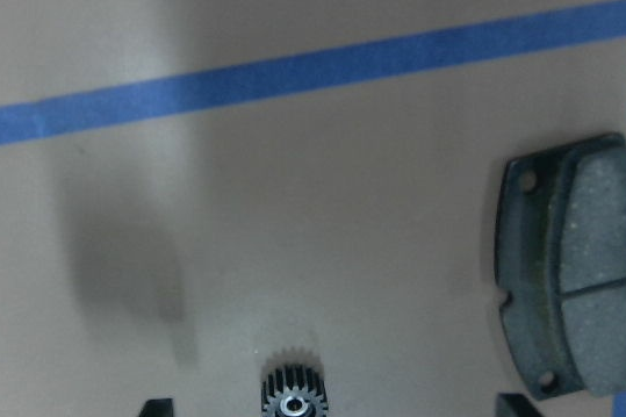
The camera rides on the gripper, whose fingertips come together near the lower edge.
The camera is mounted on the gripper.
Query: In the direction the gripper is pointing, how far off is the bearing gear at x=293, y=390 in cm? Round it. Don't use digits.
Result: One centimetre
Query: Shift needed to aim at the bearing gear at x=293, y=390, excluding any forward motion in cm? Round it. Don't use digits.
Result: Left: one centimetre, up: zero centimetres
